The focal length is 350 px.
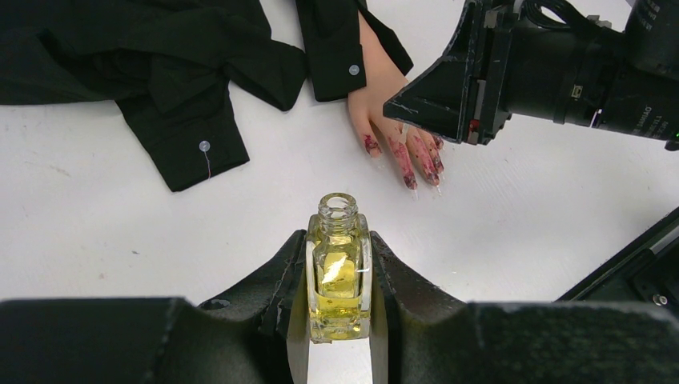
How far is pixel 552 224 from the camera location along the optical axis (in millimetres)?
429

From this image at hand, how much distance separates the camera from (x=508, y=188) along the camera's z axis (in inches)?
17.04

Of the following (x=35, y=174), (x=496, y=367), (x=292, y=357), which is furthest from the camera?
(x=35, y=174)

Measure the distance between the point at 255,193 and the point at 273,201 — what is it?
0.021 meters

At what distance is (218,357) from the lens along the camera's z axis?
4.4 centimetres

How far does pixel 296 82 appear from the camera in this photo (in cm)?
41.5

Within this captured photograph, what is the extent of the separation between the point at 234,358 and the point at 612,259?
51.8 cm

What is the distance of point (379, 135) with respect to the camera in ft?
1.385

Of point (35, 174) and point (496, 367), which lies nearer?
point (496, 367)

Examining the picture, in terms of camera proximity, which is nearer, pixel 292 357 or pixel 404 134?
pixel 292 357

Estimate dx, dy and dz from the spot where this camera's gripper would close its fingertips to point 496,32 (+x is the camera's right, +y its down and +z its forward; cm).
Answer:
(9.2, -11.5, 5.5)

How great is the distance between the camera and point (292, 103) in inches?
16.18

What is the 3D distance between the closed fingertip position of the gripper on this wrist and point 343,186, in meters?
0.251

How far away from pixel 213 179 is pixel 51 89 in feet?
0.565

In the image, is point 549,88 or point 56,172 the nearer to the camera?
point 549,88

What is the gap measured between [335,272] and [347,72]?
0.336 meters

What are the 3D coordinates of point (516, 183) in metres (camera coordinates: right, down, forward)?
(0.218, -0.015, 0.437)

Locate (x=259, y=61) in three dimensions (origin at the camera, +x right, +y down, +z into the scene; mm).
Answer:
(-96, -153, 395)

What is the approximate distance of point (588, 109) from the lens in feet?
0.675

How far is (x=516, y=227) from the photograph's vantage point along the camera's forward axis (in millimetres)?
420

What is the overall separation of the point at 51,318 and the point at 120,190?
386mm

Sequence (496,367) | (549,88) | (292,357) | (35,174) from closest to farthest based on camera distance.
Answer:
(496,367), (292,357), (549,88), (35,174)

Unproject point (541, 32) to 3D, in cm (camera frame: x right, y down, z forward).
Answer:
(12.3, -10.1, 21.3)

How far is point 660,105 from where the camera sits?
18.4 cm

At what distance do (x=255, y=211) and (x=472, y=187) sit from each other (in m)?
0.259

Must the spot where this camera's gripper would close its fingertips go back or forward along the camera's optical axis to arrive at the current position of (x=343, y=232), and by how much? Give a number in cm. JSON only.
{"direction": "back", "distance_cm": 3.1}

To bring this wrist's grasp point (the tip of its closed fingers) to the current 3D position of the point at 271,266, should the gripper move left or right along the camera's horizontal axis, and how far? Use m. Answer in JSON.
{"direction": "left", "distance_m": 0.019}
